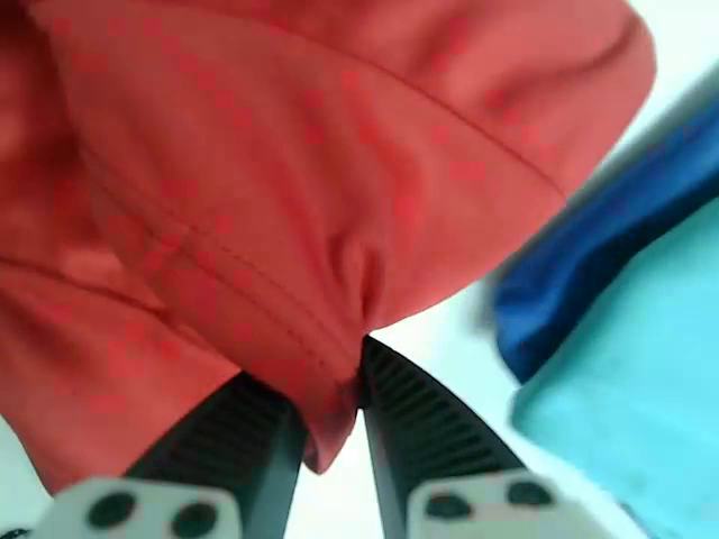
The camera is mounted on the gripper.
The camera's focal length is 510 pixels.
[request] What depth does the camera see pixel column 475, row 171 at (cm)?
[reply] 16.3 centimeters
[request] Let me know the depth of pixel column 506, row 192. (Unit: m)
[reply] 0.165 meters
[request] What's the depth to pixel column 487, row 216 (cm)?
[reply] 16.6 centimeters
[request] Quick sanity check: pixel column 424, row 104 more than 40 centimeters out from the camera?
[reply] no
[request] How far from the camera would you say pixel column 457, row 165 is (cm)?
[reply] 16.2 centimeters
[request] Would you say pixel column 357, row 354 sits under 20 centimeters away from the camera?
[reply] yes
